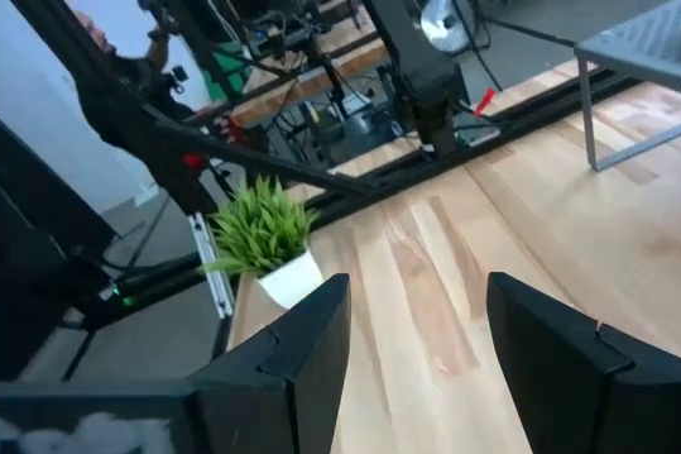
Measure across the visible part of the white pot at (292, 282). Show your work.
True size ≈ 6.4 cm
Edges: (270, 296), (318, 267)
Size in the image = √((318 − 270)² + (296 − 267)²) = 56 px
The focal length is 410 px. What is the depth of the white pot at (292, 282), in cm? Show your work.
Distance from the camera = focal length × true size / size in the image = 410 × 6.4 / 56 = 46.9 cm
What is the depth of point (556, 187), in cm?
49.8
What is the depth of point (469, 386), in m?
0.344
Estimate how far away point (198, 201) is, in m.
0.579
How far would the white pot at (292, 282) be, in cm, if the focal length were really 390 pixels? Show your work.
Distance from the camera = focal length × true size / size in the image = 390 × 6.4 / 56 = 44.6 cm
